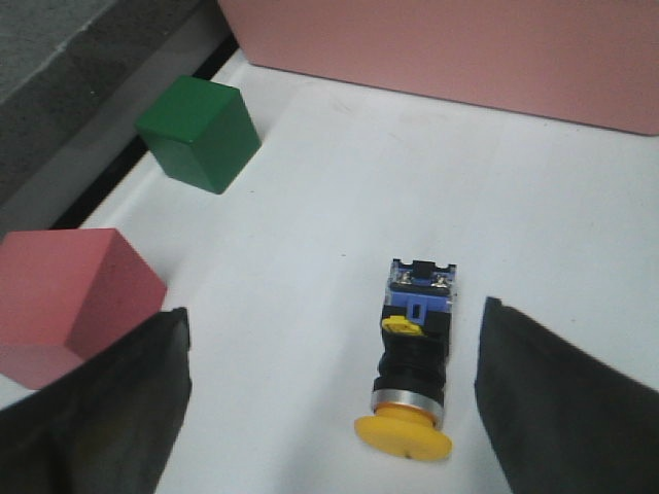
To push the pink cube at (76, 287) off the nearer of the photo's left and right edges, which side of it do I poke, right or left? right
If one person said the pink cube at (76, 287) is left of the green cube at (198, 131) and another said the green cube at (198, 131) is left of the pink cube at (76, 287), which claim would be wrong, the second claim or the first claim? the second claim
